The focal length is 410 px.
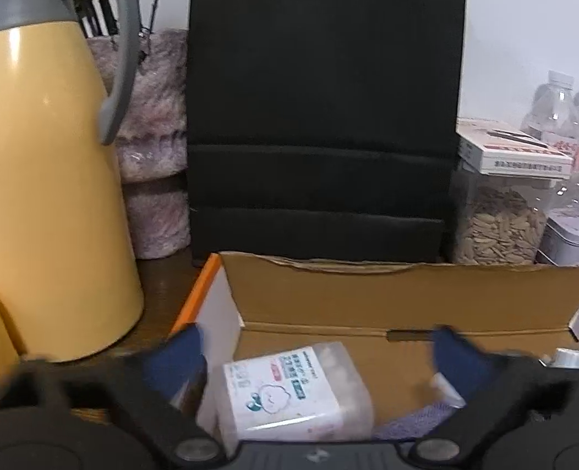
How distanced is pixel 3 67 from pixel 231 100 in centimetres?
20.6

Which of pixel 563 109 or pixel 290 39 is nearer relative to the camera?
pixel 290 39

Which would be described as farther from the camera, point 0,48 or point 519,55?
point 519,55

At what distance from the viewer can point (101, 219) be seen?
278mm

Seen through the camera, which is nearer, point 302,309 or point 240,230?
point 302,309

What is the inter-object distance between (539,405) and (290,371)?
0.165 metres

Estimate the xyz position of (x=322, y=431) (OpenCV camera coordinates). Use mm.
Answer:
(16, 102, 195)

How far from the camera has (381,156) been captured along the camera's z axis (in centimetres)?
36.0

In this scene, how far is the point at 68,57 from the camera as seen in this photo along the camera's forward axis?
0.229m

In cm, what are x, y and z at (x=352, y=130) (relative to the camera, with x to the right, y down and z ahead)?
(5.6, -9.4, 35.5)

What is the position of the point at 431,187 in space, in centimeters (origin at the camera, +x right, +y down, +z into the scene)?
(13.1, -4.4, 36.3)

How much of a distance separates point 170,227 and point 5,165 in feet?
0.728

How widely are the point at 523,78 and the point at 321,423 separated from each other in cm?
44.9

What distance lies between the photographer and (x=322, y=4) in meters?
0.314

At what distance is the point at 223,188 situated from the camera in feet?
1.271

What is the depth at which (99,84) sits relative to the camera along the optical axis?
257 millimetres

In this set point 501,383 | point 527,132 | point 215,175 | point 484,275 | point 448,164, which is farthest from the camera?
point 527,132

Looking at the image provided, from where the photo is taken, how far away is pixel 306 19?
0.321 m

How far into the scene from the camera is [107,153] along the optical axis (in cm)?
27.2

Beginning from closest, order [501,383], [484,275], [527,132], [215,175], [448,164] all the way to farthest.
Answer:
[501,383]
[484,275]
[448,164]
[215,175]
[527,132]

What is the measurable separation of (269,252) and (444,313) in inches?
7.18

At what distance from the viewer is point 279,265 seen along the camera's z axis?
295 mm

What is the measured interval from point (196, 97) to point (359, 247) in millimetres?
211
